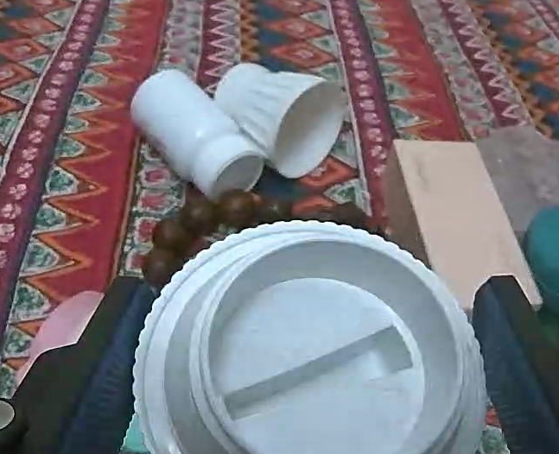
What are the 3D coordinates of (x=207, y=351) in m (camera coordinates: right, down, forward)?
(-0.013, 0.023, 0.094)

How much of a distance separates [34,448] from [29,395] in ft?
0.039

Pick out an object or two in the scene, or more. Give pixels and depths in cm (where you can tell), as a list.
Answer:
- white ribbed lid [308, 384]: 9.9 cm
- white bottle [195, 129]
- pink box [463, 216]

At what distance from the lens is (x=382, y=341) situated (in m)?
0.103

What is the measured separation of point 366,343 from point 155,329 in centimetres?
4.0

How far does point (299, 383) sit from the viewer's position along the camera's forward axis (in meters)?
0.099

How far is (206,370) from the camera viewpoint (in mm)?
92

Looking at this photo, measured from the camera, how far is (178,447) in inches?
3.73

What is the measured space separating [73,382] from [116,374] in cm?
1.2

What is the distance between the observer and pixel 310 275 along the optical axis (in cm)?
10.7

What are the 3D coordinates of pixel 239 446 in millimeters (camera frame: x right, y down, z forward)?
(-7, 39, 89)

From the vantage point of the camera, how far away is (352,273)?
0.107 m

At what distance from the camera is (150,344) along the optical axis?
0.100 metres

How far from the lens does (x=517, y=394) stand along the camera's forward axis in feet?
0.289
